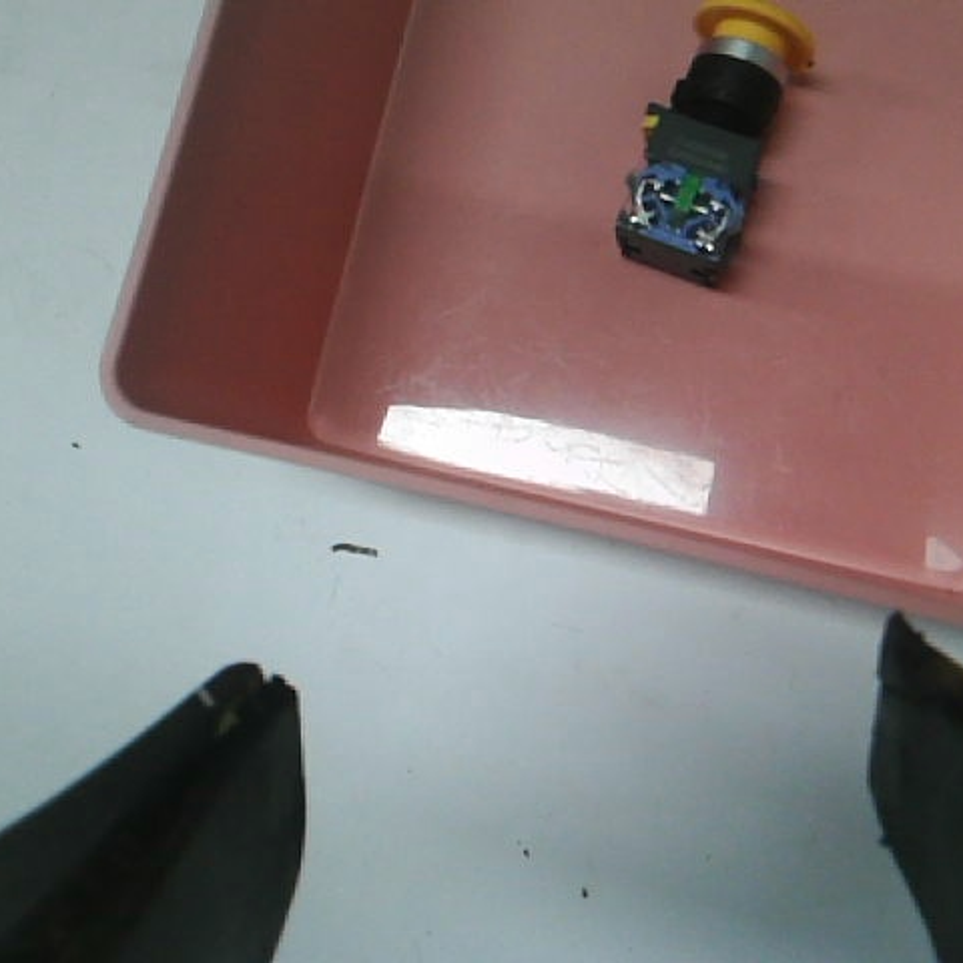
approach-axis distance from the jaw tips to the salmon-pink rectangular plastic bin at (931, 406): 0.197 m
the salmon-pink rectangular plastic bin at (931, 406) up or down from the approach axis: down
